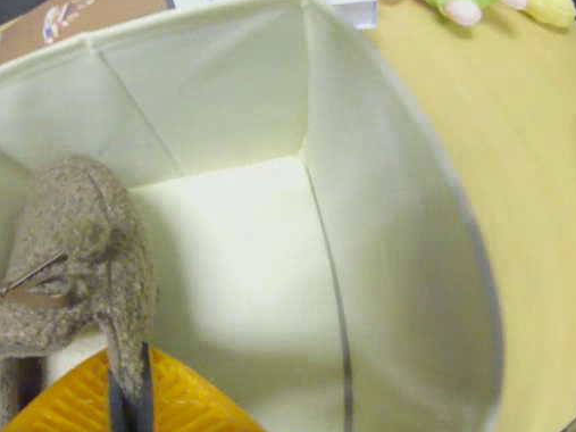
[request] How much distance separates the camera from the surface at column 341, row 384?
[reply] Depth: 227 mm.
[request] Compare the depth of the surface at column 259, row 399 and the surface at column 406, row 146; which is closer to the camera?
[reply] The surface at column 406, row 146 sits closer.
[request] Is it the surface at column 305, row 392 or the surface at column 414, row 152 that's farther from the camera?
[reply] It's the surface at column 305, row 392.
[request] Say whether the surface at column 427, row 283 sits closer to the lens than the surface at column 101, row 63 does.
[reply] Yes
